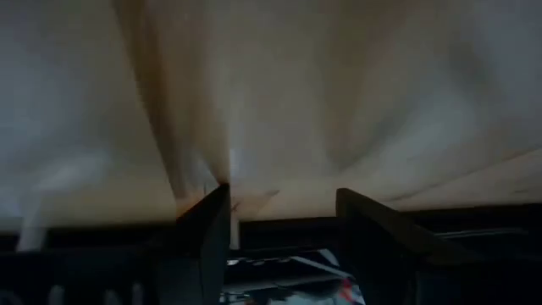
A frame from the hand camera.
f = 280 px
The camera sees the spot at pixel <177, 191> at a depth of 10.9 centimetres.
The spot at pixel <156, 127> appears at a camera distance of 6.4 centimetres.
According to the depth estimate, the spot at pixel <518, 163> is 12.4 centimetres from the camera.
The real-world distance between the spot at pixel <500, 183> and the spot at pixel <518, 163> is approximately 4.2 centimetres.
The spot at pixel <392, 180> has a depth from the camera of 12.5 centimetres.
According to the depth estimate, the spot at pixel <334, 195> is 14.0 centimetres from the camera.
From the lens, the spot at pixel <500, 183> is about 15.8 centimetres away.
